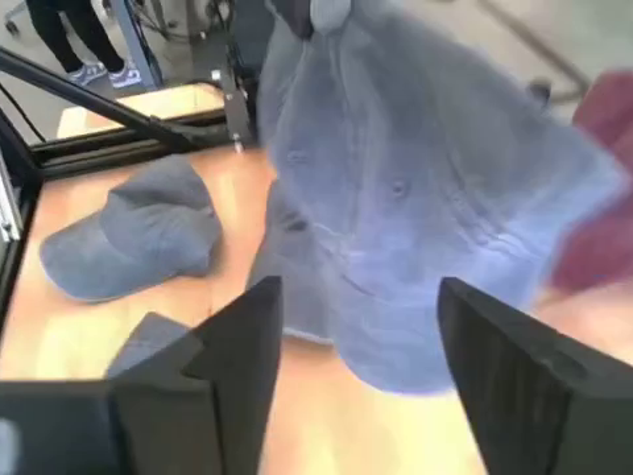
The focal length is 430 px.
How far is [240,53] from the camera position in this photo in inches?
21.06

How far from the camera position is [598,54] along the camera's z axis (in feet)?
7.739

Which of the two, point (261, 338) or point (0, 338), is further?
point (0, 338)

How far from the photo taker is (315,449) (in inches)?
15.10

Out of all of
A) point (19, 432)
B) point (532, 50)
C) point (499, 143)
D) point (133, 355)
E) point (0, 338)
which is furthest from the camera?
point (532, 50)

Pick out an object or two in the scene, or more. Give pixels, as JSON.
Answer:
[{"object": "hat", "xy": [426, 198]}]

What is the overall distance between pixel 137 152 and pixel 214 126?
121 millimetres

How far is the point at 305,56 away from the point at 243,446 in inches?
5.13

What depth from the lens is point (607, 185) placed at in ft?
0.437

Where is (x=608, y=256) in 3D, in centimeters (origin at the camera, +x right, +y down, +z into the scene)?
(28.7, 1.9, 41.7)

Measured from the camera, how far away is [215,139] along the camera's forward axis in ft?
2.152

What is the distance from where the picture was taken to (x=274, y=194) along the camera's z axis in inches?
20.85

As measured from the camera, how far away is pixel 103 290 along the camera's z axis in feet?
1.623

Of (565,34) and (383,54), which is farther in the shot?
(565,34)

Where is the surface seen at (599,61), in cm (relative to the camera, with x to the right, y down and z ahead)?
(155.4, -96.7, 232.1)

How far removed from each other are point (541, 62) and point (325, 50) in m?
2.692

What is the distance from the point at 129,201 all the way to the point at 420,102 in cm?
45.0

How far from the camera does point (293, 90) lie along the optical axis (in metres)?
0.165
